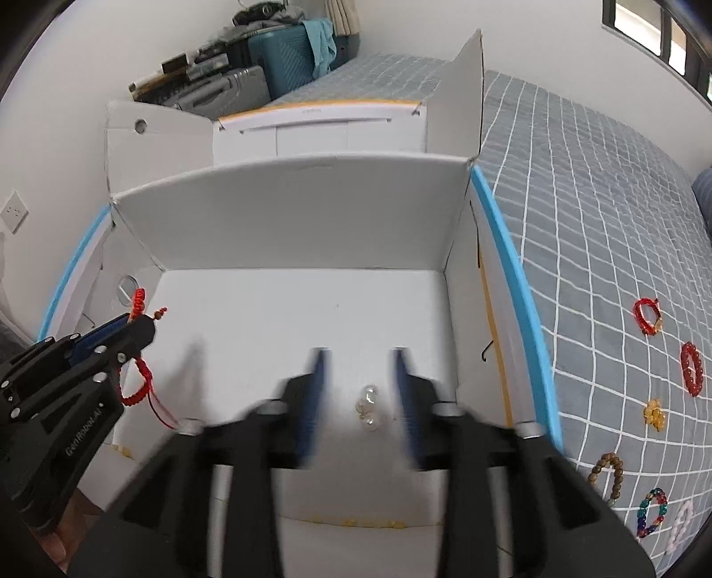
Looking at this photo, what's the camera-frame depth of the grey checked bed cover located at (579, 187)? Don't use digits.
Thirty-seven centimetres
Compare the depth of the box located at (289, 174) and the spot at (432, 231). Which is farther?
The spot at (432, 231)
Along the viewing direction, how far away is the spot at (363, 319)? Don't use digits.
Twenty-three centimetres
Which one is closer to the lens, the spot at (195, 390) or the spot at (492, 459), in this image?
The spot at (492, 459)
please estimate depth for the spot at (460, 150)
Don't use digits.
Nineteen centimetres
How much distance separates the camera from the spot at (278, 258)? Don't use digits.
Twenty-five centimetres
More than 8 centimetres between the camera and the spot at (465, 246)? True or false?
True
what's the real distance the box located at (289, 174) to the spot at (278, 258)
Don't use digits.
Ten centimetres
